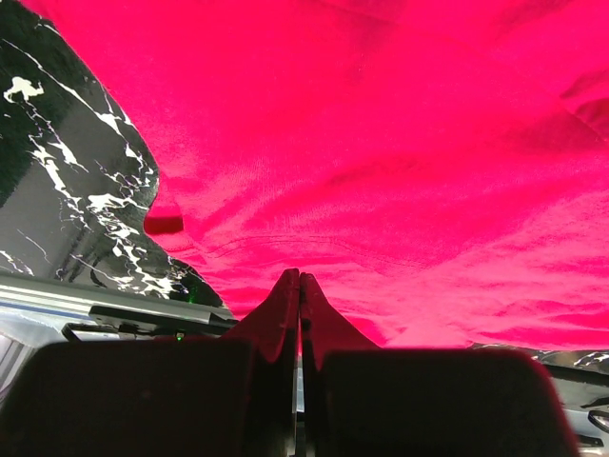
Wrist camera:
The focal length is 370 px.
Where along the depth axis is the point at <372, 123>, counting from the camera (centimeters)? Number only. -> 14.5
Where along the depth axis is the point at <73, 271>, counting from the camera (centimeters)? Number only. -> 32.2
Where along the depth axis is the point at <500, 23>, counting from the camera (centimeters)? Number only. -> 11.0
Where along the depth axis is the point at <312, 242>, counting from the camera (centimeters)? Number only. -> 21.5
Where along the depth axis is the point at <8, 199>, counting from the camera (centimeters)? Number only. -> 23.6
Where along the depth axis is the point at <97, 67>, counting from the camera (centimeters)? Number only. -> 14.1
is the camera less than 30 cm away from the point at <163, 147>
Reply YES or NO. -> YES
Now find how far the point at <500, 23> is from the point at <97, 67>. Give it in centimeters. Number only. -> 14.2
